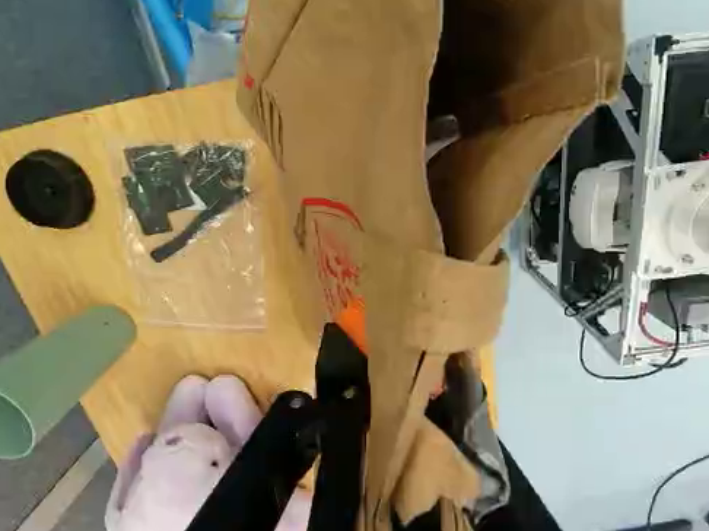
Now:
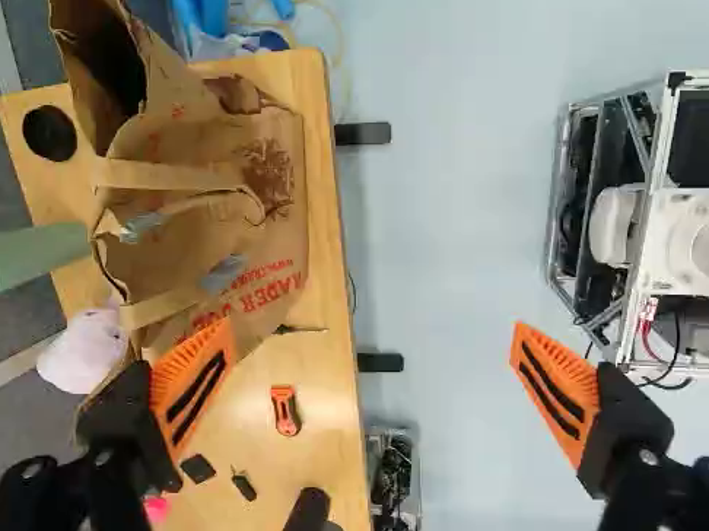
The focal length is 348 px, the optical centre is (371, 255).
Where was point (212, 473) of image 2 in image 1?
out of view
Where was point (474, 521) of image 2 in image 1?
hidden
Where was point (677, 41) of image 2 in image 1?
[701, 2]
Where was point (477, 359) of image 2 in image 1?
[525, 353]
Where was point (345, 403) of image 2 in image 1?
hidden
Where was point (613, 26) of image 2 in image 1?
out of view
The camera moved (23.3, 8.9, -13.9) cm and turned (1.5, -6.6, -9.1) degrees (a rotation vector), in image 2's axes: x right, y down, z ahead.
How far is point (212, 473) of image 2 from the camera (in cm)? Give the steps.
In image 1: out of view, so can't triangulate
Estimated depth ≈ 75.7 cm
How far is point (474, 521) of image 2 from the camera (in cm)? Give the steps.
In image 1: hidden, so can't triangulate
Estimated depth ≈ 156.5 cm
